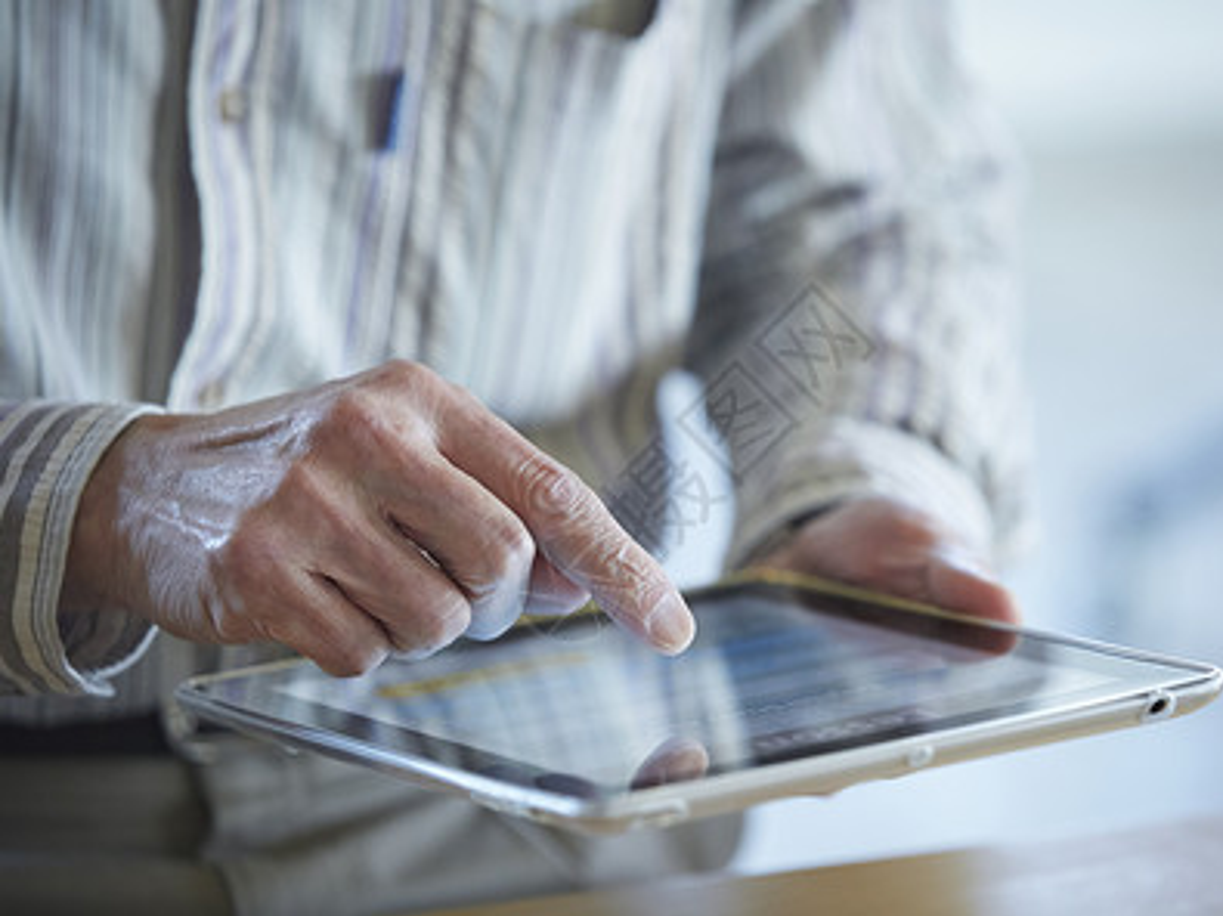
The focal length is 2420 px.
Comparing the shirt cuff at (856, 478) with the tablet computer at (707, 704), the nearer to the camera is the tablet computer.
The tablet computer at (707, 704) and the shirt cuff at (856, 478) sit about 200 mm from each other.
